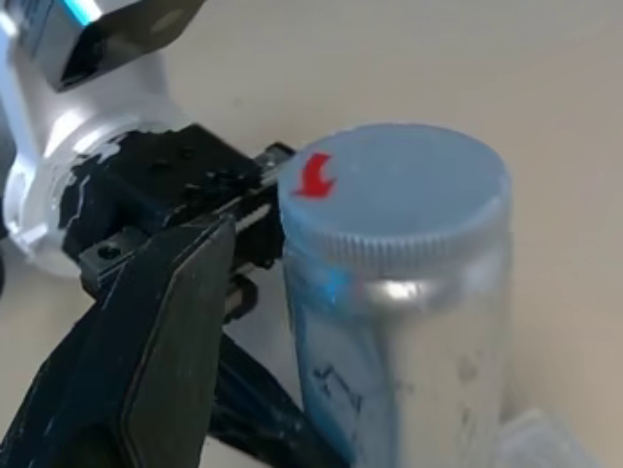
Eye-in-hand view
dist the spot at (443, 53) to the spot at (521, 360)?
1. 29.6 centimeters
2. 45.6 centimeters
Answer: 1
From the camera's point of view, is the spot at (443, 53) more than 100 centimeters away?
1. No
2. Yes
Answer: 1
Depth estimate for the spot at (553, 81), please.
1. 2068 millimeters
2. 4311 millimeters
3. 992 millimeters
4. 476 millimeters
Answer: 4
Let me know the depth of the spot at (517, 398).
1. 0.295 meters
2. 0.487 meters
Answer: 1
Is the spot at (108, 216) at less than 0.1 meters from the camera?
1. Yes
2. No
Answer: 2
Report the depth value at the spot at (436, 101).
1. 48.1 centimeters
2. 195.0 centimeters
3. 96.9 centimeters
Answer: 1
